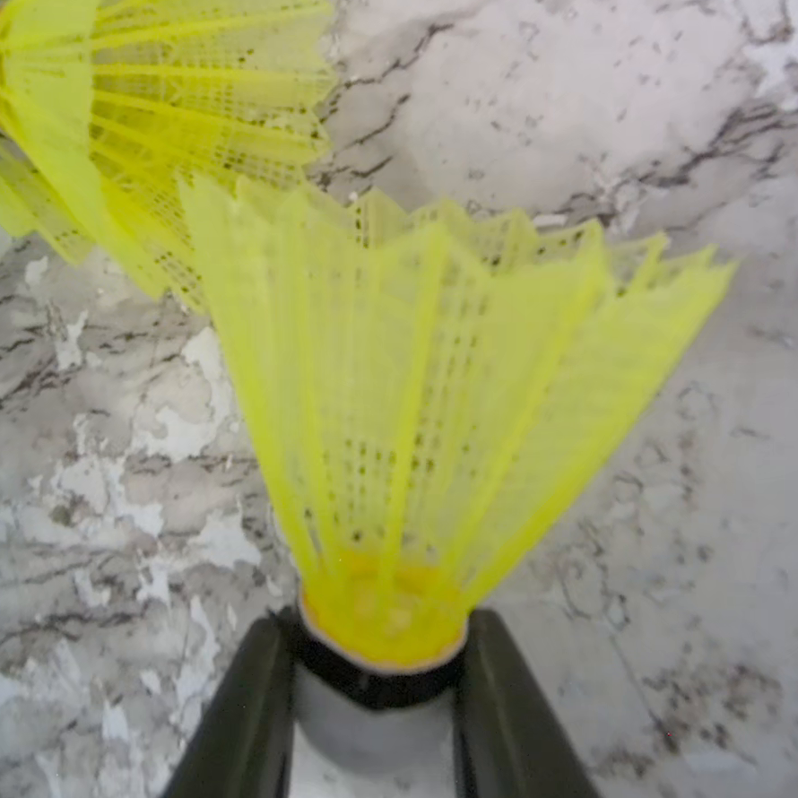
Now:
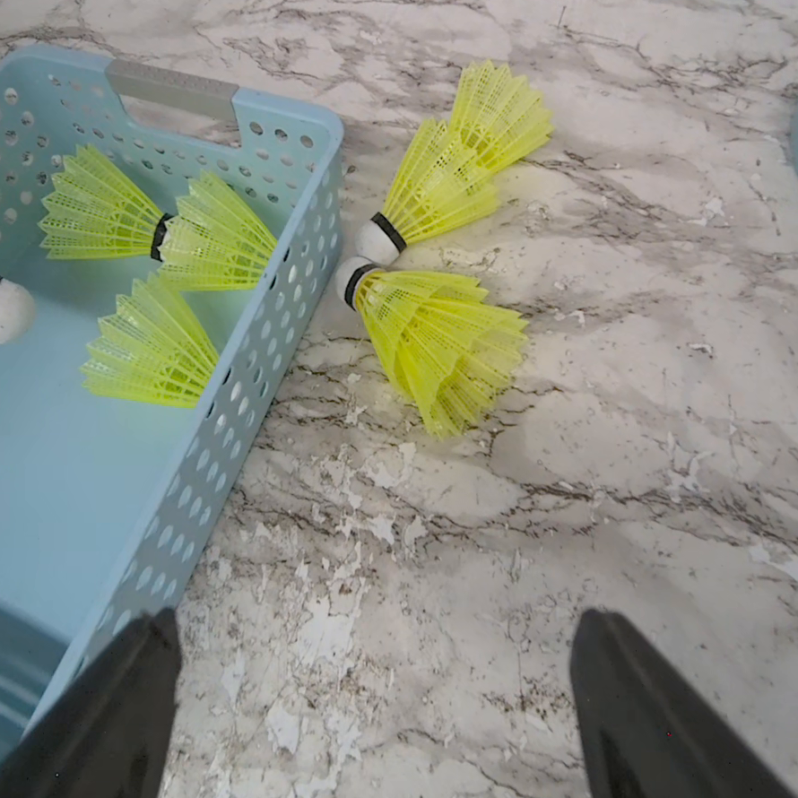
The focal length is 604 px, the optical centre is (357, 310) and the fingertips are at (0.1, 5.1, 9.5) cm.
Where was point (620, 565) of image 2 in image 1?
[737, 318]
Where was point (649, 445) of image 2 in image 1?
[681, 21]
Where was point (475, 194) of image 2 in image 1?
out of view
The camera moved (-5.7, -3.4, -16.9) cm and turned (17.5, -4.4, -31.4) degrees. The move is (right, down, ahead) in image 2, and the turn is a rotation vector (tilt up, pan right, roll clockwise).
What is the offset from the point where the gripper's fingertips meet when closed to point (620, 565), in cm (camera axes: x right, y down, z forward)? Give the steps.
Same point in image 1: (737, 318)
Lens distortion: small, but non-square pixels can throw off triangulation
Depth ≈ 26.2 cm
Right of the camera ≈ 11.4 cm
Down from the camera ≈ 10.3 cm
From the fingertips = (right, down, depth) - fingertips = (11.4, 10.3, 26.2) - (0.1, 5.1, 9.5) = (11.3, 5.2, 16.7) cm
Between the fingers? no
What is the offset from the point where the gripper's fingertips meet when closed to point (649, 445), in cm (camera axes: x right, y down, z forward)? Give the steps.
Same point in image 1: (681, 21)
Lens distortion: small
With the camera's turn undone = (681, 21) rotated by (-17.5, 4.4, 31.4) degrees = (780, 423)
Parallax in x = 780 - 649 = 131 px
Pixels from centre = 780 - 357 = 423 px
Depth = (focal length * move right - pixels from centre * move ahead) / parallax = (604 * (-5.7) - 423 * (-16.9)) / 131 = (-3442.8 - (-7148.7)) / 131 = 3705.9 / 131 = 28.3 cm
Right of the camera ≈ 13.7 cm
Down from the camera ≈ 5.9 cm
From the fingertips = (right, down, depth) - fingertips = (13.7, 5.9, 28.3) - (0.1, 5.1, 9.5) = (13.6, 0.8, 18.8) cm
Between the fingers? no
